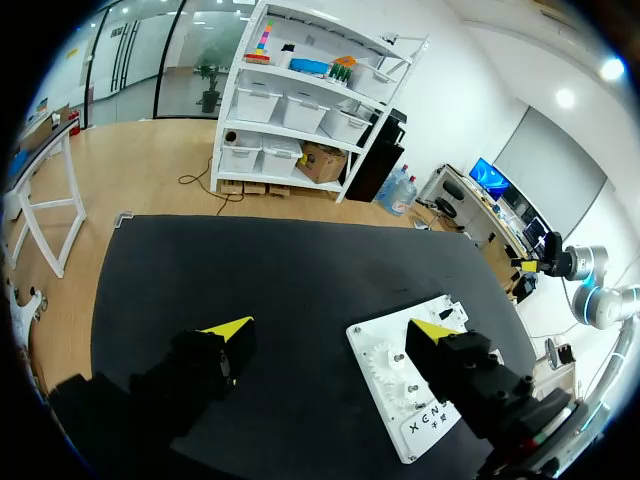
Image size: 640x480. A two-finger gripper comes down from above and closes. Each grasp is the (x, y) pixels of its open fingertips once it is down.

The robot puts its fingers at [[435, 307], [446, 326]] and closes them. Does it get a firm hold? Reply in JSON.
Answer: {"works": true}

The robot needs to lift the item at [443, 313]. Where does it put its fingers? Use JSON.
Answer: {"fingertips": [[433, 307], [447, 327]]}

